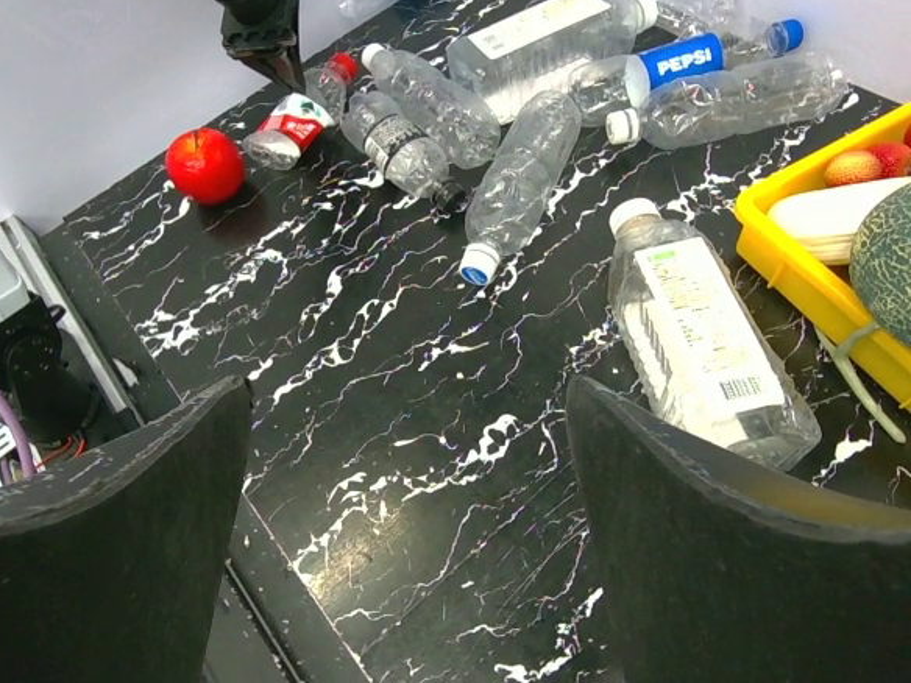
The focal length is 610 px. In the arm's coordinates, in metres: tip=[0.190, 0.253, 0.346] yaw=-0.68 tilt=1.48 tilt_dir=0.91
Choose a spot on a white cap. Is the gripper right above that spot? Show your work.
White cap: at (479, 265)
Going straight down, the gripper lands at: (505, 616)
Gap right in the picture ~ 0.005 m (measured parallel to the ground, though from here the point appears left of the landing spot)
Gap up in the picture ~ 0.263 m
Picture right, in the arm's axes = (cos(yaw), sin(yaw)) = (cos(-0.68), sin(-0.68)) = (0.778, -0.629)
Picture up, in the arm's axes = (-sin(yaw), cos(yaw)) = (0.629, 0.778)
Move = gap right * picture right + gap up * picture up = 0.005 * (0.778, -0.629) + 0.263 * (0.629, 0.778) = (0.169, 0.201) m
Goal = tip + move = (0.190, 0.253) + (0.169, 0.201) = (0.359, 0.454) m
Distance to move = sqrt(0.169**2 + 0.201**2) = 0.263 m
Lined up (within 0.02 m)? 0.263 >= 0.02, so no
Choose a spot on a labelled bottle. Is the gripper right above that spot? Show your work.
Labelled bottle: at (715, 379)
Going straight down, the gripper lands at: (505, 616)
Gap right in the picture ~ 0.151 m
Gap up in the picture ~ 0.121 m
Picture right, in the arm's axes = (cos(yaw), sin(yaw)) = (cos(-0.68), sin(-0.68)) = (0.778, -0.629)
Picture up, in the arm's axes = (-sin(yaw), cos(yaw)) = (0.629, 0.778)
Move = gap right * picture right + gap up * picture up = 0.151 * (0.778, -0.629) + 0.121 * (0.629, 0.778) = (0.194, -0.001) m
Goal = tip + move = (0.190, 0.253) + (0.194, -0.001) = (0.384, 0.252) m
Distance to move = sqrt(0.194**2 + (-0.001)**2) = 0.194 m
Lined up (within 0.02 m)? 0.194 >= 0.02, so no
